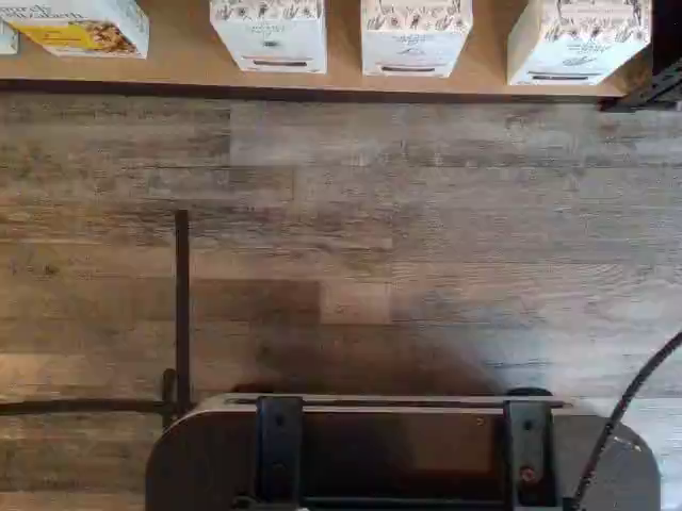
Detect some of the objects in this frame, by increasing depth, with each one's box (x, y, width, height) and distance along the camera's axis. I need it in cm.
- white cardboard box: [507, 0, 144, 85]; 70.8 cm
- white cardboard box: [361, 0, 112, 78]; 72.7 cm
- white cardboard box: [211, 0, 116, 73]; 75.6 cm
- white cardboard box: [0, 0, 149, 59]; 80.3 cm

